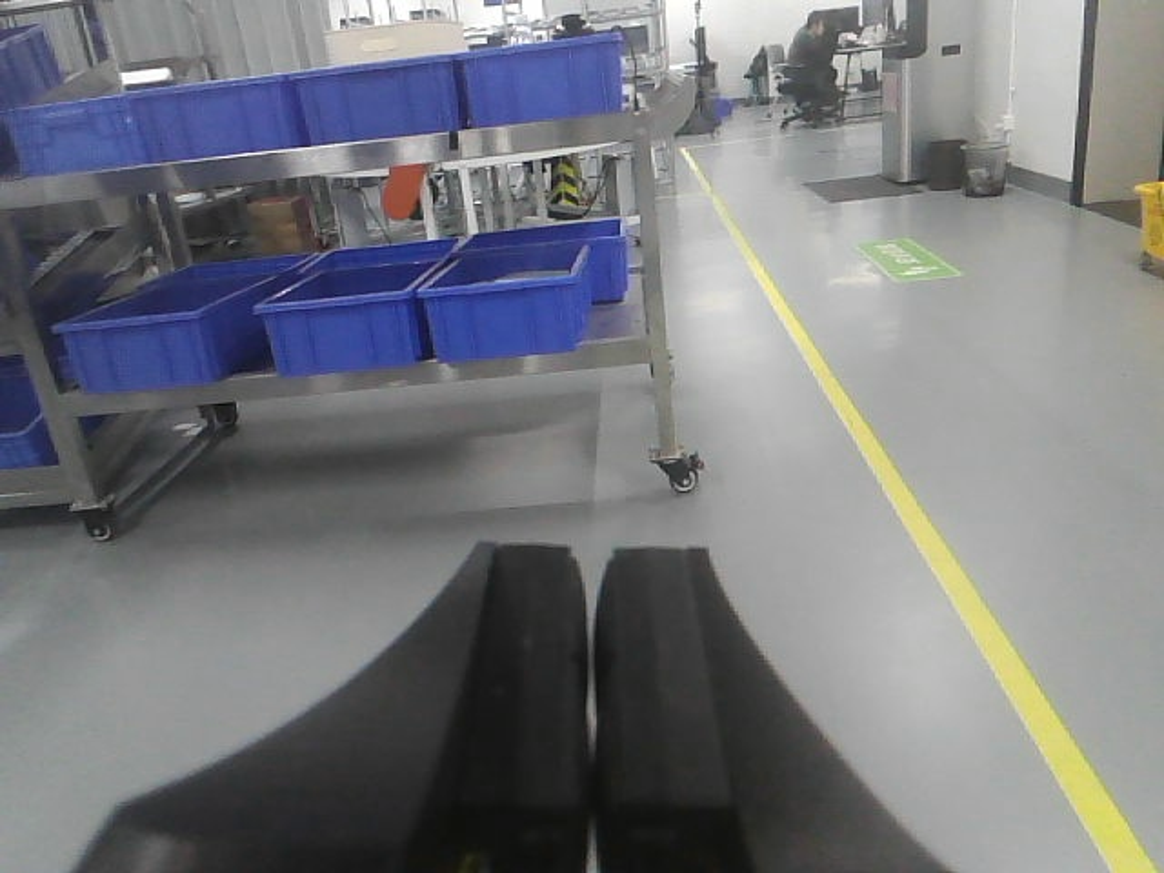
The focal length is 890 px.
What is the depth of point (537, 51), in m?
1.81
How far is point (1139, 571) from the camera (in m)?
1.61
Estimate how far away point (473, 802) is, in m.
0.07
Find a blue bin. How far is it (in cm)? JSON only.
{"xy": [568, 77], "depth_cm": 182.9}
